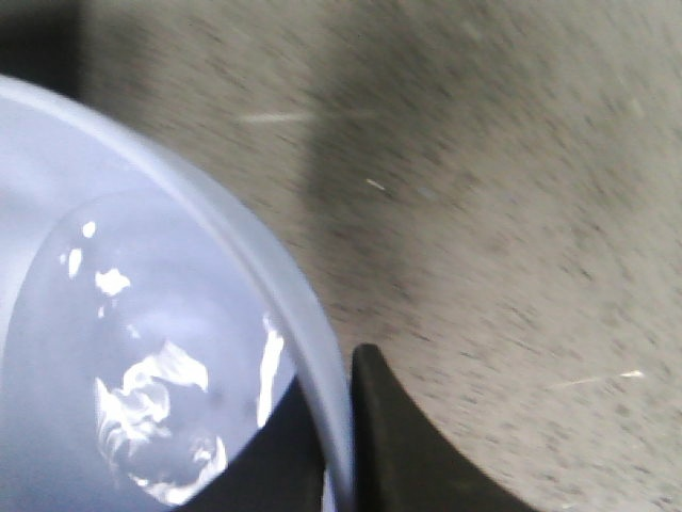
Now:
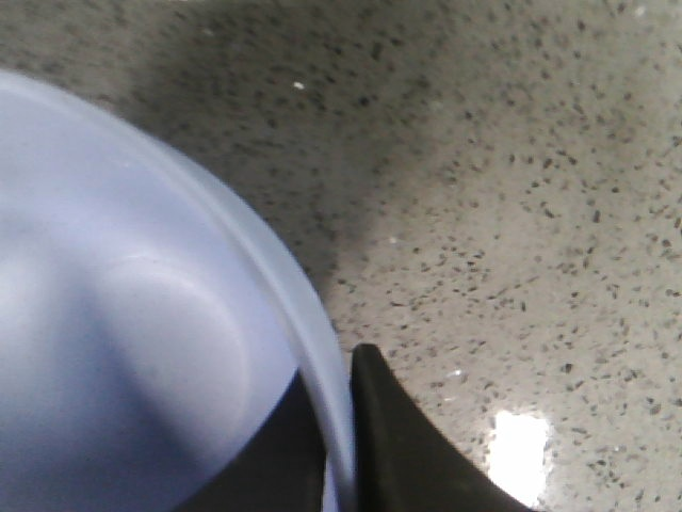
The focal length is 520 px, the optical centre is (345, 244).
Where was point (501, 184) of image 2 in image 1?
[540, 246]
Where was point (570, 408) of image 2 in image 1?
[625, 440]
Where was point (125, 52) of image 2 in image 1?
[250, 170]
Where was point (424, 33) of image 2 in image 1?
[467, 138]
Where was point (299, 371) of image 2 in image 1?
on the gripper
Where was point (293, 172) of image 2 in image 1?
[372, 247]
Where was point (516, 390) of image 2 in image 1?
[573, 425]
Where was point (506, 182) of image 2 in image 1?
[544, 245]
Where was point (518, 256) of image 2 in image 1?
[561, 305]
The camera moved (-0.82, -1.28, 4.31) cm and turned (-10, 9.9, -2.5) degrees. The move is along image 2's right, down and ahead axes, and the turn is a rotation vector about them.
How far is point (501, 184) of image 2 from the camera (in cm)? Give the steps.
In image 1: (540, 246)
Lens distortion: small
Corrected for the turn = (540, 246) rotated by (10, -9.9, 2.5) degrees = (446, 163)
Disparity in x = 446 - 501 = -55 px
Pixels from centre = 446 - 345 = 101 px
Depth = (focal length × move right - pixels from centre × move ahead) / disparity = (520 × (-0.82) - 101 × 4.31) / (-55) = (-426.4 - 435.31) / (-55) = -861.71 / (-55) = 15.7 cm
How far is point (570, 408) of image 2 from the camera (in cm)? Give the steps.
In image 1: (625, 440)
Lens distortion: small
Corrected for the turn = (625, 440) rotated by (10, -9.9, 2.5) degrees = (502, 341)
Disparity in x = 502 - 570 = -68 px
Pixels from centre = 502 - 345 = 157 px
Depth = (focal length × move right - pixels from centre × move ahead) / disparity = (520 × (-0.82) - 157 × 4.31) / (-68) = (-426.4 - 676.67) / (-68) = -1103.07 / (-68) = 16.2 cm
